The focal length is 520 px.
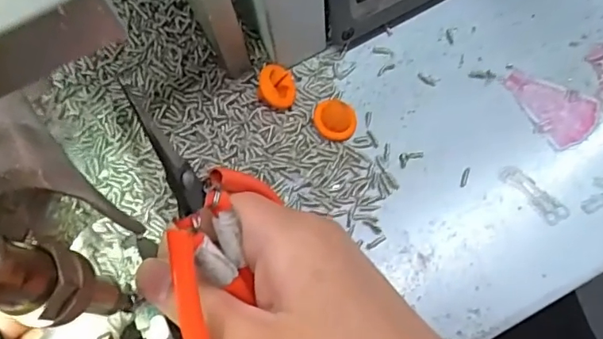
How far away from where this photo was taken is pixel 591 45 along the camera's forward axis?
24.4 centimetres

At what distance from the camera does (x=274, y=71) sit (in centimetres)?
24.0

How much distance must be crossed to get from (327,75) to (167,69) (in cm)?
7.9

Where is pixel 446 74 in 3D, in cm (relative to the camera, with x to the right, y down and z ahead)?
(6.9, -4.5, 24.7)

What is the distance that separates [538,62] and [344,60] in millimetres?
91

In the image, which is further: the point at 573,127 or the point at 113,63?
the point at 113,63

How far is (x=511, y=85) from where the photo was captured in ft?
0.796

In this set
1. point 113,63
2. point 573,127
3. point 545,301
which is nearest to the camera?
point 545,301

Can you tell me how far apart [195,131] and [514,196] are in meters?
0.146

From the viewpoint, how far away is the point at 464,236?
221mm

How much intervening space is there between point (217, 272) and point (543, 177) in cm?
15.1

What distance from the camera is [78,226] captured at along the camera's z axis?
6.37 inches

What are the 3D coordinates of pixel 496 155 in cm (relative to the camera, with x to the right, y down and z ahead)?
(8.7, -0.6, 23.2)

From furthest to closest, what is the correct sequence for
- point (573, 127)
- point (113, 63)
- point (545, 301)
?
point (113, 63)
point (573, 127)
point (545, 301)

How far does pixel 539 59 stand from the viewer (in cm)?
24.5

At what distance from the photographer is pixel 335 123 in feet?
0.772

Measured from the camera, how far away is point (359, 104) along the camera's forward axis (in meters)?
0.245

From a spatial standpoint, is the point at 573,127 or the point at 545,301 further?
the point at 573,127

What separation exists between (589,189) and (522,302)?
2.28 inches

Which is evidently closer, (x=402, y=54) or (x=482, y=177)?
(x=482, y=177)

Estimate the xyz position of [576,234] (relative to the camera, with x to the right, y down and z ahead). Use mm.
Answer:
(115, 27, 216)

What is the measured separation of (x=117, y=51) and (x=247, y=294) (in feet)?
0.504

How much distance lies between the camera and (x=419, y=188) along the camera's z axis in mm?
230
